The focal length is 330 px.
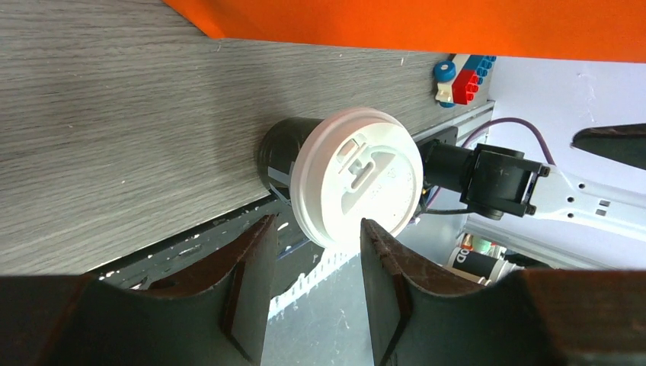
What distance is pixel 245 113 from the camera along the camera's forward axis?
0.777ft

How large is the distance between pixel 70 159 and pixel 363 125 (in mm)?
152

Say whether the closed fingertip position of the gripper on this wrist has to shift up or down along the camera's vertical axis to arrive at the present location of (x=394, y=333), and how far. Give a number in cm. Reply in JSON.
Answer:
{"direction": "down", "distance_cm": 1.7}

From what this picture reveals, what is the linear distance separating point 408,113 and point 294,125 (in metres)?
0.225

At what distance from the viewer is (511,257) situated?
2.479ft

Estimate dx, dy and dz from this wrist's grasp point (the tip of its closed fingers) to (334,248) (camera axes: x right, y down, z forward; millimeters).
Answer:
(10, 21, 51)

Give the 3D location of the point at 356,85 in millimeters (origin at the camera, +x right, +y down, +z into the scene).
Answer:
(34, -98, 325)

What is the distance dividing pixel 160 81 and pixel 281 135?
0.086 m

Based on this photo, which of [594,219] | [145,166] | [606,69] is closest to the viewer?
[145,166]

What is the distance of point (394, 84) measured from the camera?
0.375 metres

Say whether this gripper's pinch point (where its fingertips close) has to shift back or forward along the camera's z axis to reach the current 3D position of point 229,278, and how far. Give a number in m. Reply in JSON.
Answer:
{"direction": "back", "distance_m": 0.071}

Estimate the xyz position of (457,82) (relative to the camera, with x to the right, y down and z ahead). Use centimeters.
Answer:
(17.6, -13.3, 42.7)

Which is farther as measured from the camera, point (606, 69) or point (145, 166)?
point (606, 69)

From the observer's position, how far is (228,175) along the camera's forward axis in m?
0.242

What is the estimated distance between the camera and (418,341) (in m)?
0.061

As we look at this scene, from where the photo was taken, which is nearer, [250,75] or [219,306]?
[219,306]

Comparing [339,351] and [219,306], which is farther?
[339,351]

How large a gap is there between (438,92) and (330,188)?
0.333 m

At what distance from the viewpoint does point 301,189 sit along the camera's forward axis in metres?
0.180

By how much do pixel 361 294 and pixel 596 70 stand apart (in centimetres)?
55.4

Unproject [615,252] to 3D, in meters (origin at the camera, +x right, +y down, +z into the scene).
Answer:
(0.563, 0.129, 0.627)

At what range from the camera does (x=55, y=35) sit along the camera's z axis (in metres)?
0.148

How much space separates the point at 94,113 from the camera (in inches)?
6.62

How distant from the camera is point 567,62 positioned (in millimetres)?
583

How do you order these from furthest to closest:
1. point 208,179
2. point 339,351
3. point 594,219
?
1. point 339,351
2. point 594,219
3. point 208,179

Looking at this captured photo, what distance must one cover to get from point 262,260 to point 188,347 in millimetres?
56

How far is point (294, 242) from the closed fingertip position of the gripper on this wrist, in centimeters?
17.8
